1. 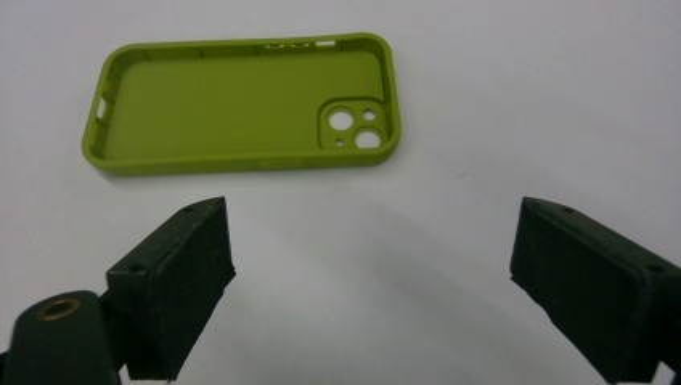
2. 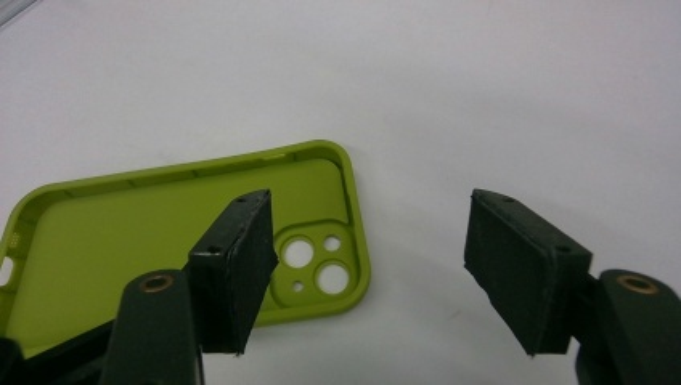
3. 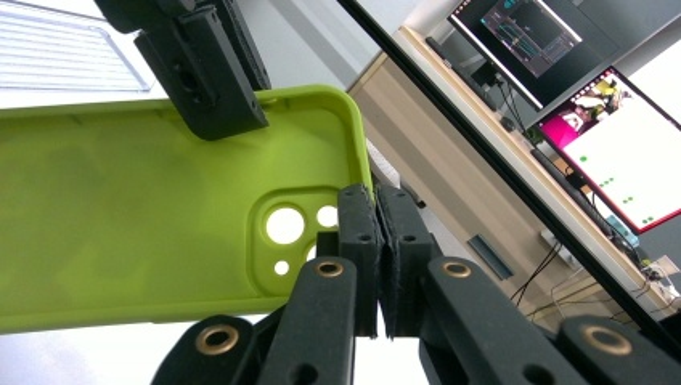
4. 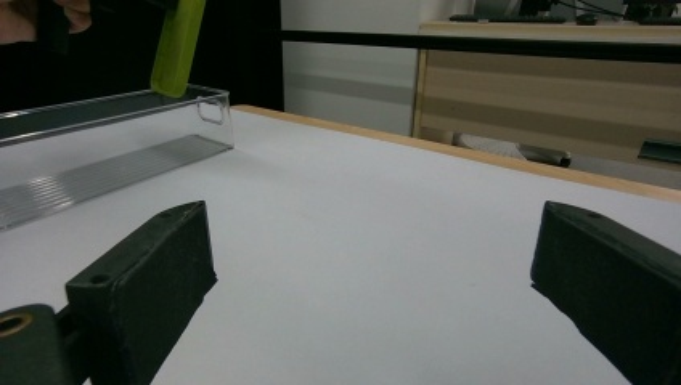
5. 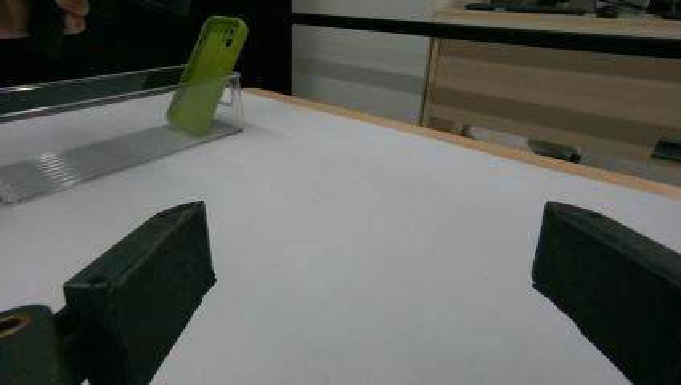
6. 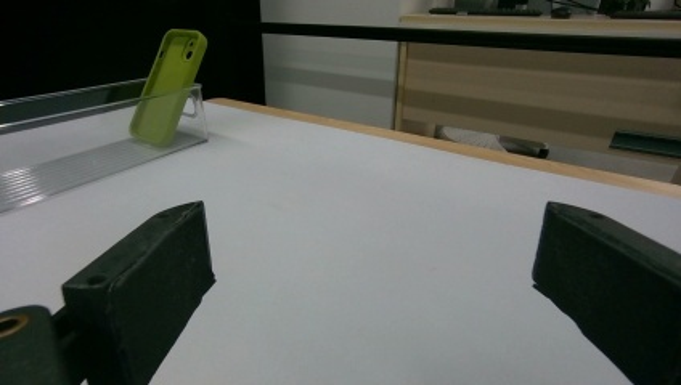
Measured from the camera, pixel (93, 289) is 55mm away.
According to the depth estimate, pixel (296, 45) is 1676mm from the camera.
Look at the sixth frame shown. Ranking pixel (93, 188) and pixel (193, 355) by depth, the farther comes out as pixel (93, 188).
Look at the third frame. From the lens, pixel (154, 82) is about 370mm away.
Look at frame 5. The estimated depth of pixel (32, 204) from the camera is 296mm.
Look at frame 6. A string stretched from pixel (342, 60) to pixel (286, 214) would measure 1417mm.
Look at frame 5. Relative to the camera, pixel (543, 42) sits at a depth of 931mm.
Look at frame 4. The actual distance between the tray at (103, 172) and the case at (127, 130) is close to 48mm.
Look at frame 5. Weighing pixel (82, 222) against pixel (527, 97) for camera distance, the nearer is pixel (82, 222).
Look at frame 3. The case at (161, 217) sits 98mm from the camera.
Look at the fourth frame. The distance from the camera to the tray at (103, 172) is 345mm.
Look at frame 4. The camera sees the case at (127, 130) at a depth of 351mm.
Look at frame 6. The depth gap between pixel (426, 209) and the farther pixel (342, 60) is 1268mm.
